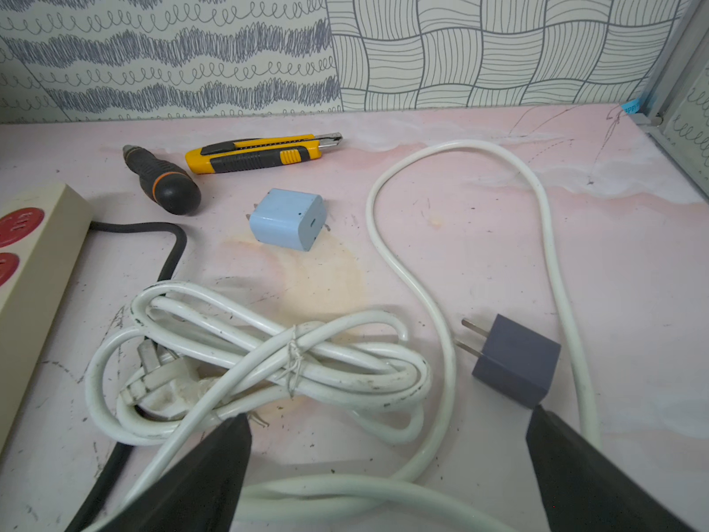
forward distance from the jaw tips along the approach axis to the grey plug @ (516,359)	5.0 centimeters
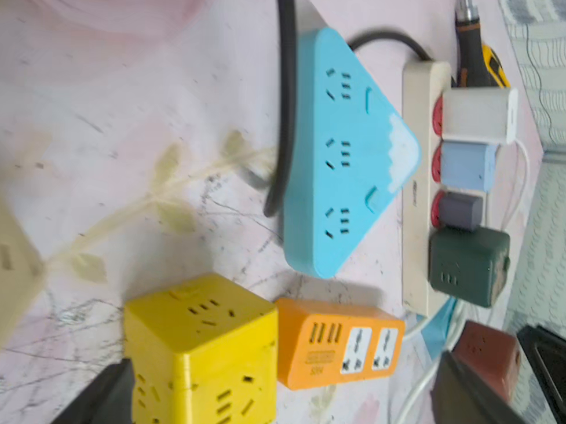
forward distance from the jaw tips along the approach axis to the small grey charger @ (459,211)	26.1 centimeters
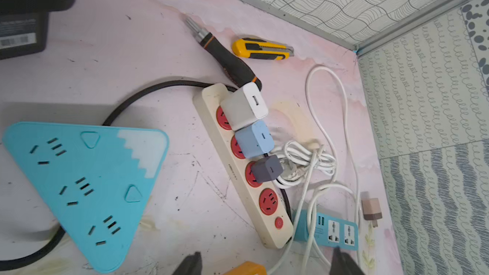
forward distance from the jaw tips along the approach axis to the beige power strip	22.8 centimeters
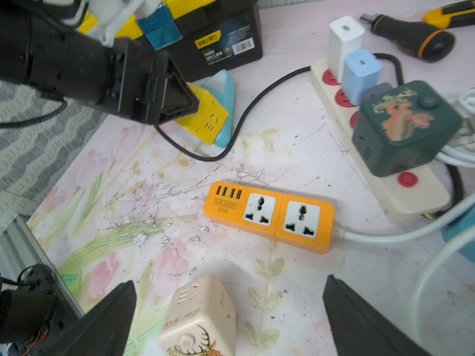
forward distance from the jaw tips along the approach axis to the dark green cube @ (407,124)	10.8 centimeters
